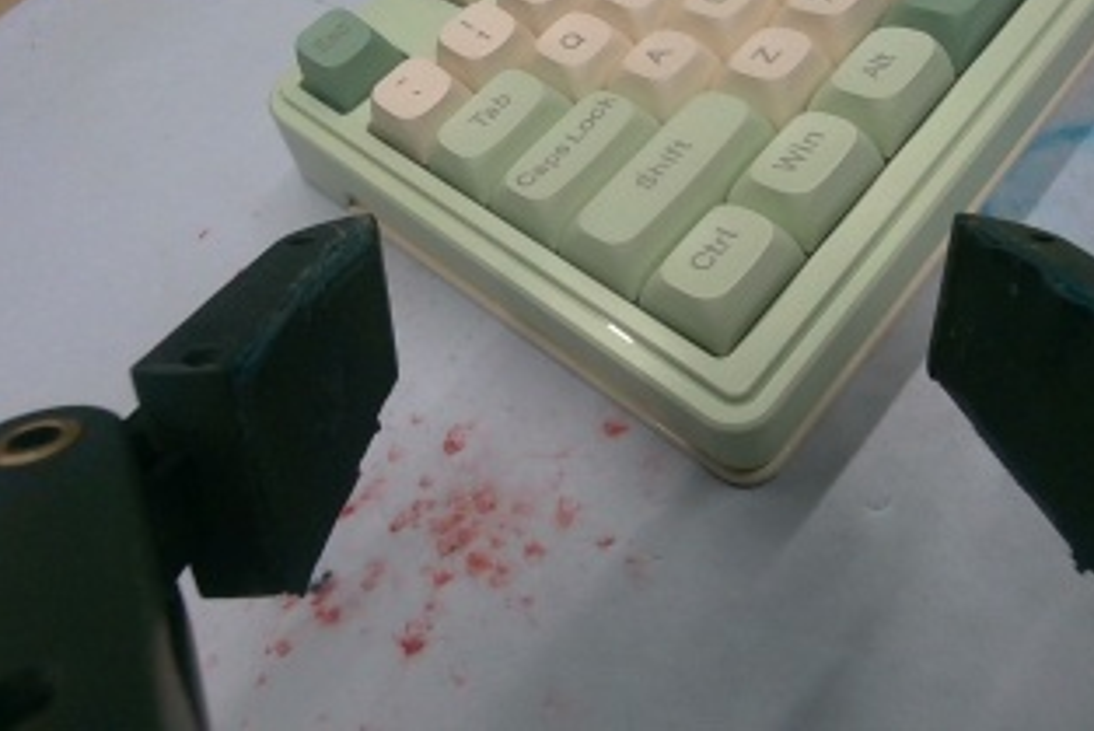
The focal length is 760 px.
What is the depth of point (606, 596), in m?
0.123
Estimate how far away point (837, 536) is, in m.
0.119
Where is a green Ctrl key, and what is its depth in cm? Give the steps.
Position in the image: (721, 264)
Opposite edges: (676, 330), (768, 221)
Apparent size = sqrt((768 - 676)^2 + (330 - 221)^2) = 143 px
Actual size ≈ 2.3 cm
Depth = focal length * actual size / apparent size = 760 * 2.3 / 143 = 12.2 cm
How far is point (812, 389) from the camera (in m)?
0.119
